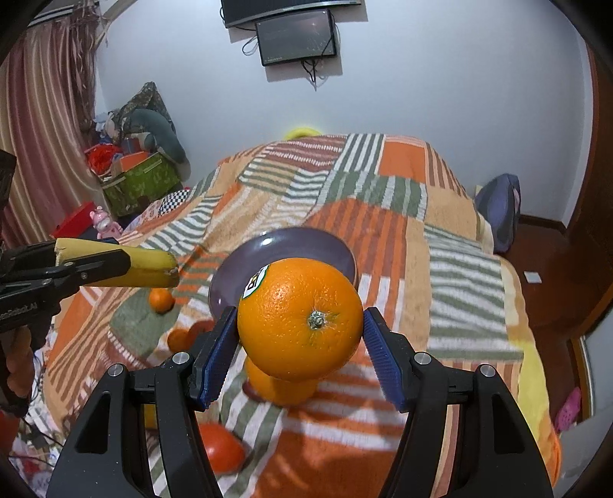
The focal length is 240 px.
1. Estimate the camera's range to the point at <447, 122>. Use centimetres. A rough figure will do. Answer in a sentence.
The z-distance from the camera to the point at <447, 122> is 95 cm.
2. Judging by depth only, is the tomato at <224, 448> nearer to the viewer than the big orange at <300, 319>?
no
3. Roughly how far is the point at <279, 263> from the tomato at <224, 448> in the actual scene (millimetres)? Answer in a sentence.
Measured point to point, the point at <279, 263> and the tomato at <224, 448> are 149 mm apart.
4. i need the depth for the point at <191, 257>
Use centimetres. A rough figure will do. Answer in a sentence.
The distance between the lens and the point at <191, 257> is 37 cm.
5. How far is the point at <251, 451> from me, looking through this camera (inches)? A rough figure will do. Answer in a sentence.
The point at <251, 451> is at a depth of 6 in.
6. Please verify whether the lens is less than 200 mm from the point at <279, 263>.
yes
